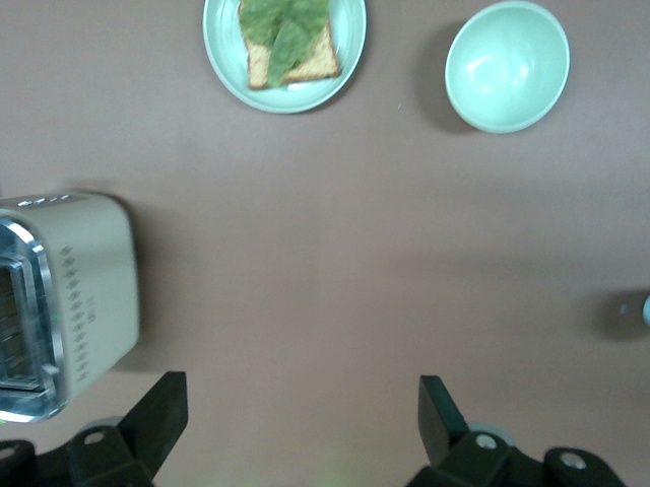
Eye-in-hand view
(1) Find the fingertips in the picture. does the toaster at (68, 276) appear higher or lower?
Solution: The toaster at (68, 276) is higher in the picture.
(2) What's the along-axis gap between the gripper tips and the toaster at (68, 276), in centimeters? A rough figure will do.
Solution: That'd be 28 centimeters.
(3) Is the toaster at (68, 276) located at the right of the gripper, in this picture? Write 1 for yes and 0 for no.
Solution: 0
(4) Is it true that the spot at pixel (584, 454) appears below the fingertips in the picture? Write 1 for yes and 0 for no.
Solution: 1.
